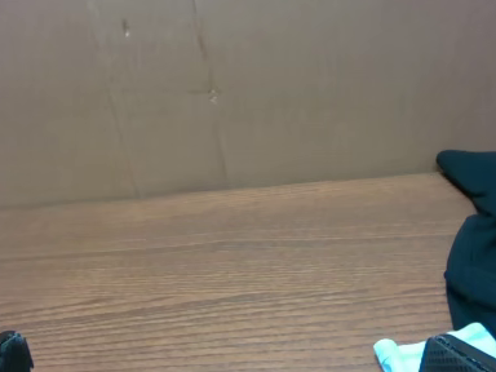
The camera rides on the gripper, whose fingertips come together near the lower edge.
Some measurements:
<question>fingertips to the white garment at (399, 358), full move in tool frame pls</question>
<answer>126 mm to the right, 158 mm down, 158 mm forward</answer>
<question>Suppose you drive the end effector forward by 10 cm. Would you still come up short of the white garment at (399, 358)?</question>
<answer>Yes</answer>
